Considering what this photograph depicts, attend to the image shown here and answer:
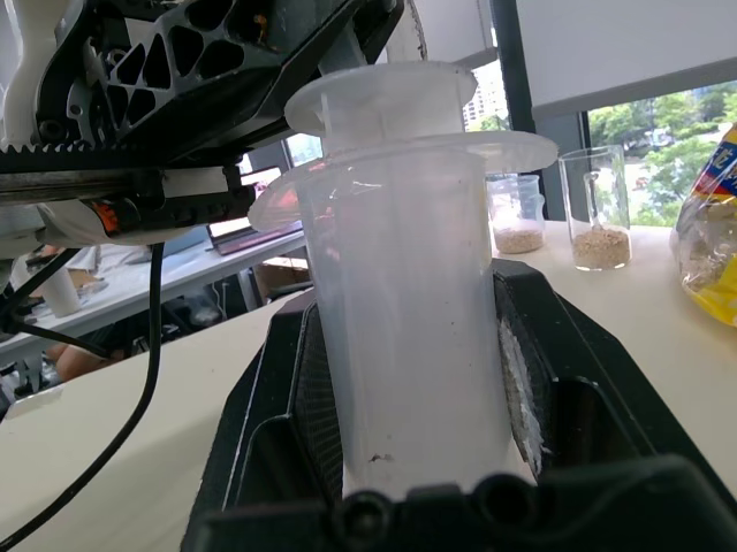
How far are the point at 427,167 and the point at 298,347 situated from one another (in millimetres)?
37

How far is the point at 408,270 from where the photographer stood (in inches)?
3.00

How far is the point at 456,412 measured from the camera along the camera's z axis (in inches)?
3.16

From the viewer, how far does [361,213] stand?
76 millimetres

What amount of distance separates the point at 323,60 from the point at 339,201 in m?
0.027

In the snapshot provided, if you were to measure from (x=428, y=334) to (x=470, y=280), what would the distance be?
12mm

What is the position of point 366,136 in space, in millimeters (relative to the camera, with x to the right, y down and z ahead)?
(1, -25, 80)

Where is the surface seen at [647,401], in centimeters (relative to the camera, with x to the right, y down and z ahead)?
(3.8, 1.7, 6.0)

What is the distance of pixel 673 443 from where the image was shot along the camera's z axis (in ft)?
0.192

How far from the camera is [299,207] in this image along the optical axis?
83 millimetres

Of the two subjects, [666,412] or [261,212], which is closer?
[666,412]

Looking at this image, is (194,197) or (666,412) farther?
(194,197)

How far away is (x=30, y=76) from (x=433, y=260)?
0.393 ft

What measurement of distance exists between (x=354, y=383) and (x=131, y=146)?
7.2 cm

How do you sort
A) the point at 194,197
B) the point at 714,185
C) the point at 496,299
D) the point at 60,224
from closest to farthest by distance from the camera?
the point at 496,299
the point at 194,197
the point at 60,224
the point at 714,185

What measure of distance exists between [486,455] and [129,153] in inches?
3.83

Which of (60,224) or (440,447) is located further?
(60,224)

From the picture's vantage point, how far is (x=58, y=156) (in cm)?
8.9

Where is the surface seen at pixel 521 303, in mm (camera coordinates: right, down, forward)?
(26, 4, 74)

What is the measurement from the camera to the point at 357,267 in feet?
0.255

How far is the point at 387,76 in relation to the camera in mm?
75

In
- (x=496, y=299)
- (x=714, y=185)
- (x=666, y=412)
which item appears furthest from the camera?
(x=714, y=185)

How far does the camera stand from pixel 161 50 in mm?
84
